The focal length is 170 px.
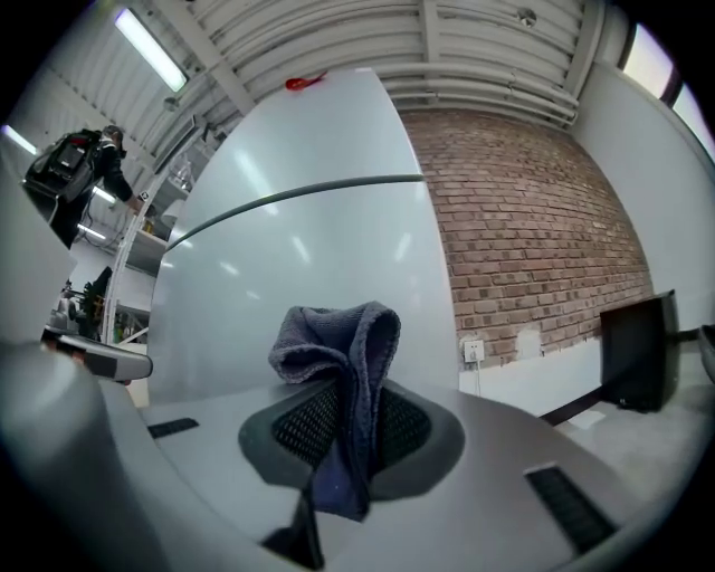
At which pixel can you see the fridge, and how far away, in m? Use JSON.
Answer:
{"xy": [303, 268], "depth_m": 0.150}

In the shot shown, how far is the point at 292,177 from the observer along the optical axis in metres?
0.188

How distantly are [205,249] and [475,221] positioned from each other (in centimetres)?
103.8

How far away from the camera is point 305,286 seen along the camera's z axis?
14.5 centimetres

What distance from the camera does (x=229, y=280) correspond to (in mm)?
162

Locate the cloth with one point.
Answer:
[341, 370]

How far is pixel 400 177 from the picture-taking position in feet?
0.527

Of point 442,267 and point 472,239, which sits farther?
point 472,239

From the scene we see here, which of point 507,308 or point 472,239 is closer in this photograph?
point 507,308

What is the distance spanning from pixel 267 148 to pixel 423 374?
415 millimetres

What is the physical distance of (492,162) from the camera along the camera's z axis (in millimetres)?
799

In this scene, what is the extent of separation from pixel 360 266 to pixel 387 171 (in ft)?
0.389

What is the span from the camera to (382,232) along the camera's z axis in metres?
0.146

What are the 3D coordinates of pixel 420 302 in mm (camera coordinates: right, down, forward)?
(50, 10, 127)

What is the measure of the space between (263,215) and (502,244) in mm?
986

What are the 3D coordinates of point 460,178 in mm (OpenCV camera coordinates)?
(631, -674, 820)

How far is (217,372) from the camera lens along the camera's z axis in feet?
0.468

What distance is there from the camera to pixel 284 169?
0.199 m

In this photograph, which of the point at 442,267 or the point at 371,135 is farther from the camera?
the point at 371,135
